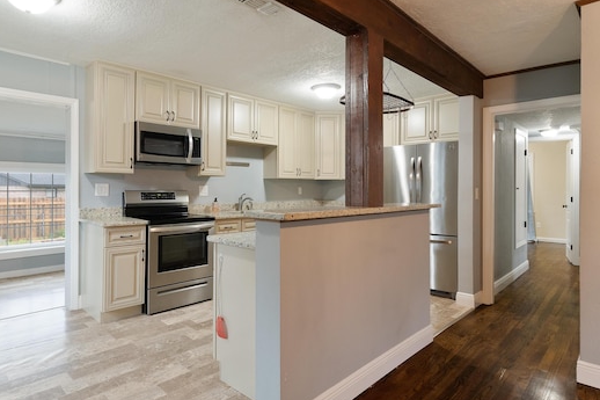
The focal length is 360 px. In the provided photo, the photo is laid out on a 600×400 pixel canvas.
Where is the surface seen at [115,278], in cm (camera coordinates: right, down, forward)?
(-164, 70, 309)

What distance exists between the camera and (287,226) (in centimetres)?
163

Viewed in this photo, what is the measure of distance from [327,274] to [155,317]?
2.18 meters

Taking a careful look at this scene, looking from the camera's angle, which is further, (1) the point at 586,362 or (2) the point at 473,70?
(2) the point at 473,70

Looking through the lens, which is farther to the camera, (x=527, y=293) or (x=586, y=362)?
(x=527, y=293)

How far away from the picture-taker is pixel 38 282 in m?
4.57

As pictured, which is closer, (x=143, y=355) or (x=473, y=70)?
(x=143, y=355)

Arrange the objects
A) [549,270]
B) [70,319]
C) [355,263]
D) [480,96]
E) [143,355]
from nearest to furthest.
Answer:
[355,263], [143,355], [70,319], [480,96], [549,270]

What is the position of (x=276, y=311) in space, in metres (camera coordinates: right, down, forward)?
(-0.11, 0.50, 1.63)

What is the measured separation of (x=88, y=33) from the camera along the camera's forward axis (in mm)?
2587

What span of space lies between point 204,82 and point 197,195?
51.4 inches

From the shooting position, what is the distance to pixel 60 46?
284 cm

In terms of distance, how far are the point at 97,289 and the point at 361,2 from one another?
3067mm

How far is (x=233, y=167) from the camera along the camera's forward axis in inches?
183

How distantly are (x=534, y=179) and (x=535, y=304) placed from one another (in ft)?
18.0

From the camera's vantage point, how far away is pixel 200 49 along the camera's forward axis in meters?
2.94

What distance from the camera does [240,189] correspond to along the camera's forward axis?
15.5 ft

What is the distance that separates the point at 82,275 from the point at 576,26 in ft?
14.9

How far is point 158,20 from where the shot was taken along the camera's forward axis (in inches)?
95.6

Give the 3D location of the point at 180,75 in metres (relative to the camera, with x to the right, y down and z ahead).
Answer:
(-1.24, -1.27, 3.62)

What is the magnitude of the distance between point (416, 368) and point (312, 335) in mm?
1073

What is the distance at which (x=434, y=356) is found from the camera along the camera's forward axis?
8.66 ft

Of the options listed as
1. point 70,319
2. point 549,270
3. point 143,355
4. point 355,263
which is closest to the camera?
point 355,263
